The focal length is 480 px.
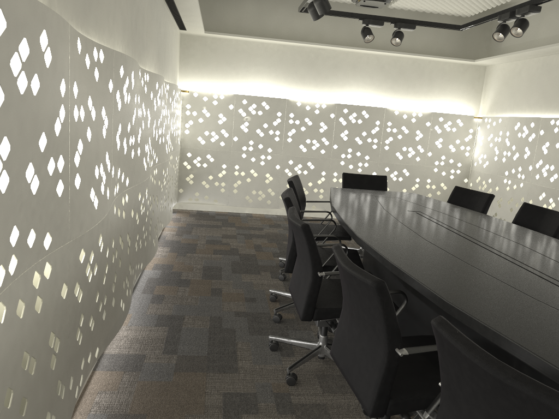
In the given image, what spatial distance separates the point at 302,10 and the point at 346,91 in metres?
1.96

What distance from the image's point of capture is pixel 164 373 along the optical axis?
2.22 m

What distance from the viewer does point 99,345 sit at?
2078 mm

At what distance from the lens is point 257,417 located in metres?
1.96

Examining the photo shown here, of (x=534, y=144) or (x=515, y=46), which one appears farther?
(x=515, y=46)

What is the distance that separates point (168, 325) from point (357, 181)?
2.31m

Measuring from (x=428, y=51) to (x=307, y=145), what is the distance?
6.13ft

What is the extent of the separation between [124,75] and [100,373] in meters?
1.34

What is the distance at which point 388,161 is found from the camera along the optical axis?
5.89m

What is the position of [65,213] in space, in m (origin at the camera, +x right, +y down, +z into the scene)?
(-0.65, 0.01, 1.47)

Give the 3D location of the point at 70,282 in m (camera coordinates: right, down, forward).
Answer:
(-0.67, 0.24, 1.56)

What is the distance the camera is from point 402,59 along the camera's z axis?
5.82 m

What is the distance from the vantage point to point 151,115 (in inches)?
124

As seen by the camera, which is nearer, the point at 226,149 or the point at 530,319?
the point at 530,319

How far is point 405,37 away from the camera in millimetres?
5770

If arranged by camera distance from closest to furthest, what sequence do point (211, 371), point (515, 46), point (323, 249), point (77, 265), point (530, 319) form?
1. point (530, 319)
2. point (77, 265)
3. point (211, 371)
4. point (323, 249)
5. point (515, 46)

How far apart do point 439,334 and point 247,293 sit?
225 cm

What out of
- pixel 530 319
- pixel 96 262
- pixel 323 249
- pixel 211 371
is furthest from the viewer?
pixel 323 249

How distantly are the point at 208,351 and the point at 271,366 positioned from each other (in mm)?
339

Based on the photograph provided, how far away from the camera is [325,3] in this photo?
10.3 feet

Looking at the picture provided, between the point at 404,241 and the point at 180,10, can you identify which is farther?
the point at 180,10

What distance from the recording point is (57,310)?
146cm

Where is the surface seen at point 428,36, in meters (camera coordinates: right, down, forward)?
(1.79, -2.08, 5.80)
